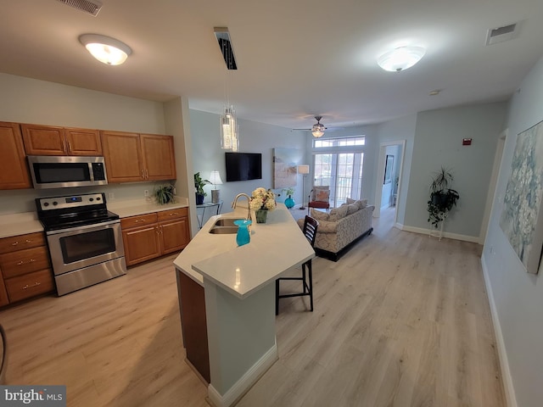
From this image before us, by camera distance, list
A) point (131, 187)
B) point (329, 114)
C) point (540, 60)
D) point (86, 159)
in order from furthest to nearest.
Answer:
point (329, 114) → point (131, 187) → point (86, 159) → point (540, 60)

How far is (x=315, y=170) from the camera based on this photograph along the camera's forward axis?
26.4 ft

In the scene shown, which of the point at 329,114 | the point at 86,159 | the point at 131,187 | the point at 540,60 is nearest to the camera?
the point at 540,60

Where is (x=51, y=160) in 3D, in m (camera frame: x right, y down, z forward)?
(-2.75, -0.53, 2.70)

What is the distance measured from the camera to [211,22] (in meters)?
1.63

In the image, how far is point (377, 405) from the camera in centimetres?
152

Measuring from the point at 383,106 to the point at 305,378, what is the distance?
4.44m

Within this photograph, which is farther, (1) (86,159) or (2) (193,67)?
(1) (86,159)

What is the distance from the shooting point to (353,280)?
3.07 m

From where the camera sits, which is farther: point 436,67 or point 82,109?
point 82,109

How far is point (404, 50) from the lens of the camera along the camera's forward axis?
189cm

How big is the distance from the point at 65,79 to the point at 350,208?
15.1 feet

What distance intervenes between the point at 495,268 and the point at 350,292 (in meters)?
1.78

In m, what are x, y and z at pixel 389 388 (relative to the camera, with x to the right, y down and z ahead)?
(0.89, 1.40, 1.63)

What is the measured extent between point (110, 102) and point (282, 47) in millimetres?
2879

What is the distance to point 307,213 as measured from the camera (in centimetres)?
728

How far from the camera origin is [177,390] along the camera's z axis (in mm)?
1608

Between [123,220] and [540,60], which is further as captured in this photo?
[123,220]

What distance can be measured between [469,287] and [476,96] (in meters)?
2.96

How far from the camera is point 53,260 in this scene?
2602 mm

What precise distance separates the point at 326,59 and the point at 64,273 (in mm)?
3950

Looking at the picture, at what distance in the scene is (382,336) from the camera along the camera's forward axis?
211cm

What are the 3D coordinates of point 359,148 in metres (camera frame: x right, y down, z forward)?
(2.79, -1.74, 6.86)
